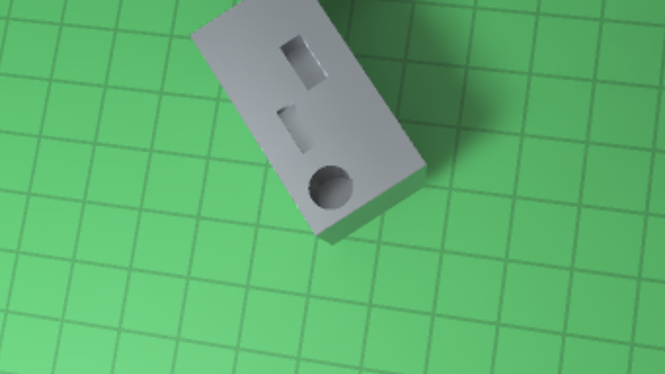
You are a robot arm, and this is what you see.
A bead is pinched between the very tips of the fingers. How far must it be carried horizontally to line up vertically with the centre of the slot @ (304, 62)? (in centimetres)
~17.5cm
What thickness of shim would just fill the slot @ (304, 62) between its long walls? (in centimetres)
~1.5cm
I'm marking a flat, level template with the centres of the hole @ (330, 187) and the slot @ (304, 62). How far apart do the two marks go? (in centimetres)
~7.6cm
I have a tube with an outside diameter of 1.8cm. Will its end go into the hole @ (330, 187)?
Yes
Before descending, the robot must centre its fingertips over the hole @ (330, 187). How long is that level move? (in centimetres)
~9.8cm
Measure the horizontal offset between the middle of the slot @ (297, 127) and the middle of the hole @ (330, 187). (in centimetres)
~4.0cm
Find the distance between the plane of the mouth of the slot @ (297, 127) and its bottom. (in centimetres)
~0.5cm
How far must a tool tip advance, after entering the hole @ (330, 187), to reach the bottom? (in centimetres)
~3.2cm
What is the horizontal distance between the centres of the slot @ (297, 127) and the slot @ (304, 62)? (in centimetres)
~3.9cm
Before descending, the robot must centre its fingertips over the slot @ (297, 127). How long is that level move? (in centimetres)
~13.8cm
